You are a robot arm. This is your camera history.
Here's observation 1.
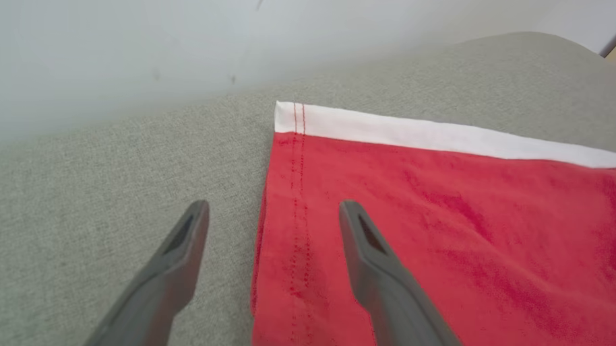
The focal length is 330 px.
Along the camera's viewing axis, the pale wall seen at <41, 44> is 247 mm out.
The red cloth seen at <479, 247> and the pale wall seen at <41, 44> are 340 mm apart.
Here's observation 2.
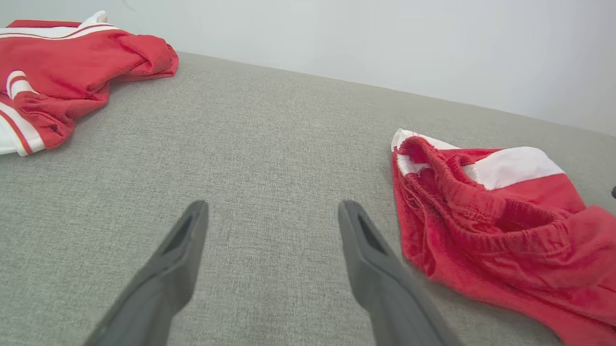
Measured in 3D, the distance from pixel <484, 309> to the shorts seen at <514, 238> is 52 mm.
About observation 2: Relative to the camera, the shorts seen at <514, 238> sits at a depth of 189 mm.
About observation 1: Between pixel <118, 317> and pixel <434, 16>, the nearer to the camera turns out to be pixel <118, 317>.
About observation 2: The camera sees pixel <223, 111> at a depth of 300 mm.
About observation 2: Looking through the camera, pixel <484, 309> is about 210 mm away.
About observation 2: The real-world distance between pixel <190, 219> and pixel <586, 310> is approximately 233 mm.
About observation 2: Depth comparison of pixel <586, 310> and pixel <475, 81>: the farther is pixel <475, 81>.
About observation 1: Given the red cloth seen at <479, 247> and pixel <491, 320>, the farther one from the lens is the red cloth seen at <479, 247>.
